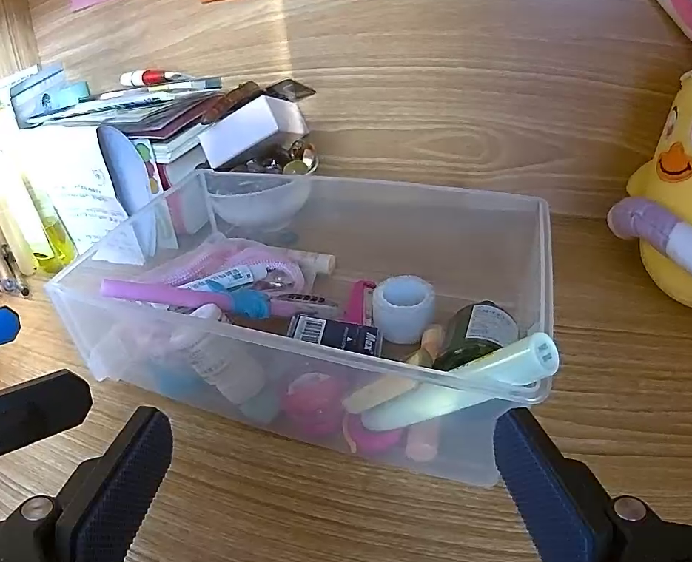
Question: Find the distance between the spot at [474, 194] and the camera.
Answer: about 0.267 m

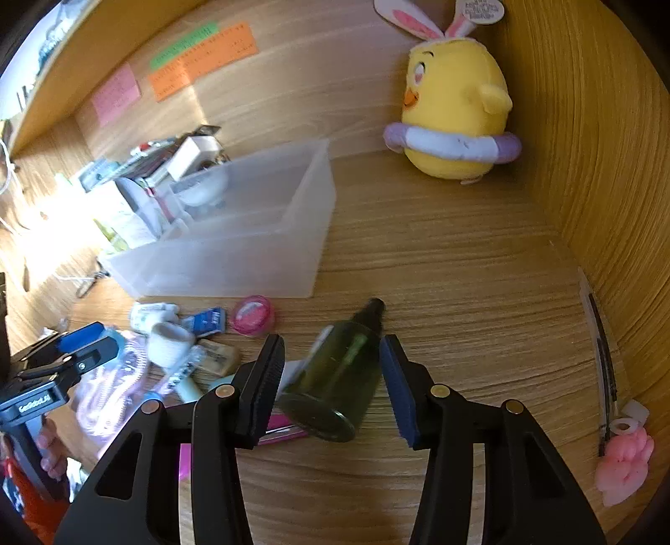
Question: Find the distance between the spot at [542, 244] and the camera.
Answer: about 0.175 m

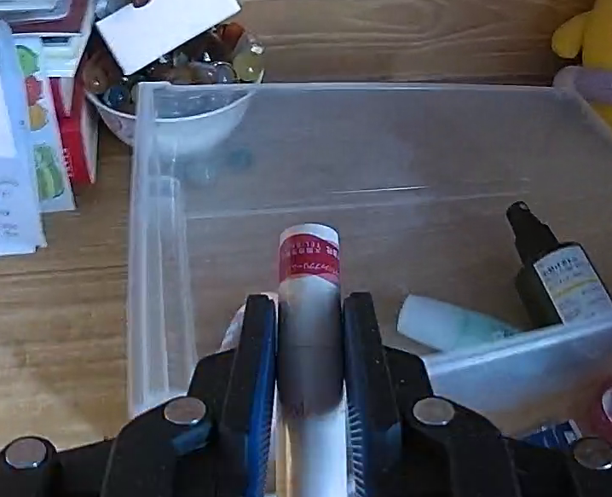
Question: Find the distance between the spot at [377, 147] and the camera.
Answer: about 0.275 m

